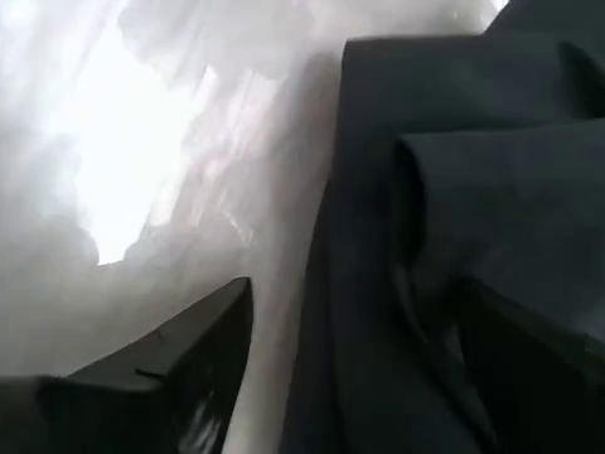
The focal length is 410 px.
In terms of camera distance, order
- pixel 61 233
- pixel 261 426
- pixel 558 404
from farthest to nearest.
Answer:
1. pixel 261 426
2. pixel 61 233
3. pixel 558 404

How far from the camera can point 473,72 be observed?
0.13 meters

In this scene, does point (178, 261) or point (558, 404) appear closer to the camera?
point (558, 404)

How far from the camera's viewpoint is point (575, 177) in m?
0.12

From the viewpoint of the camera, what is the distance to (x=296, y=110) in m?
0.13

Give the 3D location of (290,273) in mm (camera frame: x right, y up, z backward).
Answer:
(-4, -15, -132)

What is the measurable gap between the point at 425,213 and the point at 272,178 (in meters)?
0.05

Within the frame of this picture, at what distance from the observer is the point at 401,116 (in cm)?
13.0

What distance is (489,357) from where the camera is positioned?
8.5cm

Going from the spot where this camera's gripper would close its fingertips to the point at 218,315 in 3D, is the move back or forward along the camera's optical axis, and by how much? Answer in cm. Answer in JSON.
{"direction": "back", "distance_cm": 2.9}

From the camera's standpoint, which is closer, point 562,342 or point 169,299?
point 562,342

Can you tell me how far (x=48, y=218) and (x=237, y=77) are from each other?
0.197 feet

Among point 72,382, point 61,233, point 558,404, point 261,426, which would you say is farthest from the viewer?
point 261,426

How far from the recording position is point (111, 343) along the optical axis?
98 millimetres

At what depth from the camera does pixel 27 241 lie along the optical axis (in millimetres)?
86

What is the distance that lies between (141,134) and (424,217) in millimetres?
80

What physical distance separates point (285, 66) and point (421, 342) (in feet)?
0.30

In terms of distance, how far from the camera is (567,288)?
12.2cm

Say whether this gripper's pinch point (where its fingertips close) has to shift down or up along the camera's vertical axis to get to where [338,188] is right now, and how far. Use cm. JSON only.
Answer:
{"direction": "up", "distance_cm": 3.1}

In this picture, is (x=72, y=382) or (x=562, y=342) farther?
(x=562, y=342)

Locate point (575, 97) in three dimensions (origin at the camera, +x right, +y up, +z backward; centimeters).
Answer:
(9.3, 4.4, -13.5)

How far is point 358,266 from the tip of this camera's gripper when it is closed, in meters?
0.02

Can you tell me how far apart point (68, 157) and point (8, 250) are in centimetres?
2.3

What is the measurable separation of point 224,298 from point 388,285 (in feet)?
0.18

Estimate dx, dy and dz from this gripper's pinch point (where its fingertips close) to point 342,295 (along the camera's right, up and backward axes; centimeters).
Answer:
(-0.1, -0.2, -1.7)

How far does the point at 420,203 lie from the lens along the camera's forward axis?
122mm

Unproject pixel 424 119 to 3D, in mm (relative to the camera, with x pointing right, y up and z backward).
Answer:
(39, 35, -130)
